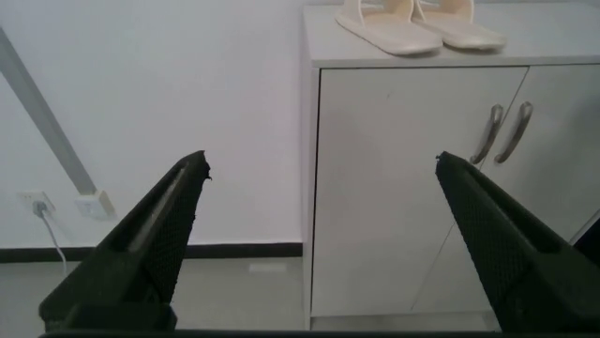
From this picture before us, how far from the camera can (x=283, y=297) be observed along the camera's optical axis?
99.5 centimetres

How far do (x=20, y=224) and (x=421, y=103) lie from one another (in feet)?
3.906

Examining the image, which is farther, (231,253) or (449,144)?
(231,253)

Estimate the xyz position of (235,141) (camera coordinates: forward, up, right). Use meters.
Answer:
(0.795, 0.086, -0.160)

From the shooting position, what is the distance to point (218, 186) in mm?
885

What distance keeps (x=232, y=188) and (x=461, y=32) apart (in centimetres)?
68.3

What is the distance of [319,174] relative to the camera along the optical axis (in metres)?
0.488

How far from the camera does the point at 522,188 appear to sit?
53.8 cm

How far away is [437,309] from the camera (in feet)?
2.865

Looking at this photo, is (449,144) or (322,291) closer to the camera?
(449,144)

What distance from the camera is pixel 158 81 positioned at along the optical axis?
0.690 m

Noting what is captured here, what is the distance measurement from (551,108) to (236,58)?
0.584m

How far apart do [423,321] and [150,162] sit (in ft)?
3.145

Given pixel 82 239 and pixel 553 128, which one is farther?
pixel 82 239

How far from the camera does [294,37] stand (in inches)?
25.53

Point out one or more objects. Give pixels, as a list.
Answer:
- cable (37, 205)

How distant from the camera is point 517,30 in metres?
0.506

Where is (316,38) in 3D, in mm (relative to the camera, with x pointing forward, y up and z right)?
(433, 194, 28)
